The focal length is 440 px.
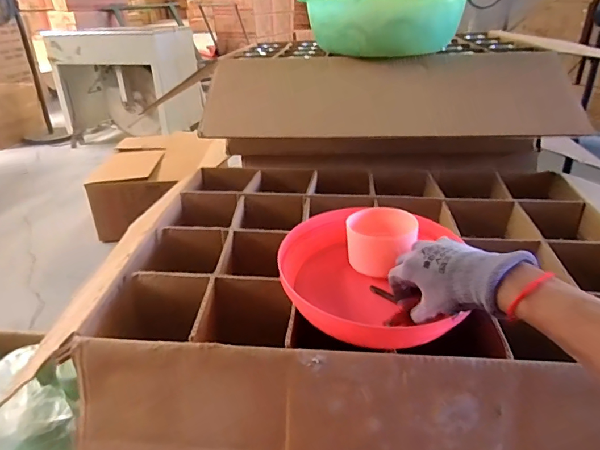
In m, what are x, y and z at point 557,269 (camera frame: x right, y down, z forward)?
(0.346, 0.060, 0.591)

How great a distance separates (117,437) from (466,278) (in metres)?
0.396

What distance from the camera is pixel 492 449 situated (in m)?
0.432

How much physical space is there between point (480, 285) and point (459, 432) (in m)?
0.162

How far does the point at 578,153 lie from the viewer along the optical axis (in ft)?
3.334

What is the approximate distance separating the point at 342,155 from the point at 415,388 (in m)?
0.703

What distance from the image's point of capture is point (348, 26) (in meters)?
0.845

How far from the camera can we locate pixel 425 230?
580mm

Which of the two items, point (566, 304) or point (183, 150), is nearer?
point (566, 304)

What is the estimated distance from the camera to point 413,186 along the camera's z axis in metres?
1.034

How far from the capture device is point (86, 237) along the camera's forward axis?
74.98 inches

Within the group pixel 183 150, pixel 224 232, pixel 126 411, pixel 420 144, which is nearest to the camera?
pixel 126 411

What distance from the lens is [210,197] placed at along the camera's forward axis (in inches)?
30.19

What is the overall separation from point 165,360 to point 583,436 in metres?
0.417

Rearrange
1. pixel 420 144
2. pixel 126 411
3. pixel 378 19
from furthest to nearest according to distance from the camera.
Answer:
pixel 420 144, pixel 378 19, pixel 126 411

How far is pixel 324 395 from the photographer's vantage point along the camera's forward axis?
1.464 ft

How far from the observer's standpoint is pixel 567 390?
1.378 feet

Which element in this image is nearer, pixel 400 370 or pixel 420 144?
pixel 400 370

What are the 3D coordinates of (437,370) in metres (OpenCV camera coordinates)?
(0.137, 0.144, 0.435)

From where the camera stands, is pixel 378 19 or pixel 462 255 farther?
pixel 378 19

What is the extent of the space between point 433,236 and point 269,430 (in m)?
0.310

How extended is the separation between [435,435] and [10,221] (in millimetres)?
2217

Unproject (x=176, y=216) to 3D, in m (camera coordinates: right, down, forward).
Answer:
(-0.216, -0.014, 0.765)
